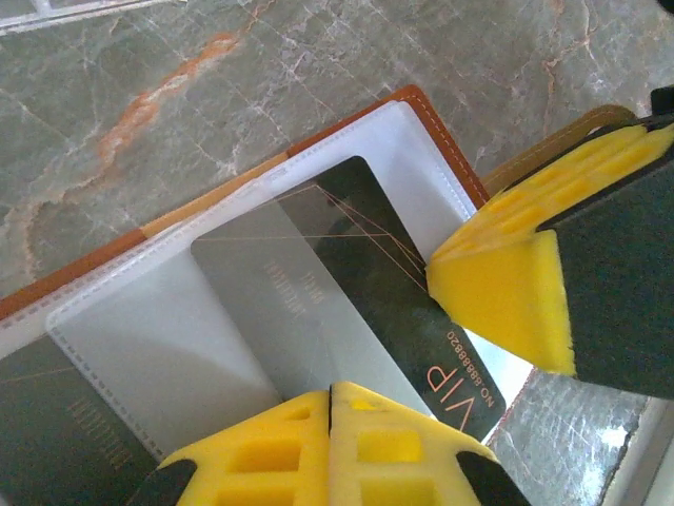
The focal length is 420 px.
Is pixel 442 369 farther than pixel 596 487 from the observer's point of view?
No

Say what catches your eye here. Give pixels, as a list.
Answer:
- half-clear sleeve (264, 306)

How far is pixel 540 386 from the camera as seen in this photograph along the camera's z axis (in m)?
0.142

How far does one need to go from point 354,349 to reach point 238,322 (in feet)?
0.099

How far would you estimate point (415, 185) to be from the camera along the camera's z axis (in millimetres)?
129

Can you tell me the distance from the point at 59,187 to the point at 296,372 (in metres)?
0.067

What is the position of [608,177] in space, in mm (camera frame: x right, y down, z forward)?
(60, -16, 89)

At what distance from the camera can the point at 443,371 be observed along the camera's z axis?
0.116 metres

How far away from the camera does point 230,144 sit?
110 mm

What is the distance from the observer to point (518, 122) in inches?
6.86

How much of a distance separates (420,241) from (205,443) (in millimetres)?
81

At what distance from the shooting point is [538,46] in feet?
0.647

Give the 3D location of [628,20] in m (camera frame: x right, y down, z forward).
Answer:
(0.183, -0.144, 0.254)

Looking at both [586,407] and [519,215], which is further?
[586,407]

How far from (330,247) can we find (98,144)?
0.060 meters

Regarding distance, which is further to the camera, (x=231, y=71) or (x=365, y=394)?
(x=231, y=71)

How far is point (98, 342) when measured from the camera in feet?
0.274

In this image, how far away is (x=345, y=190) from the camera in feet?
0.375
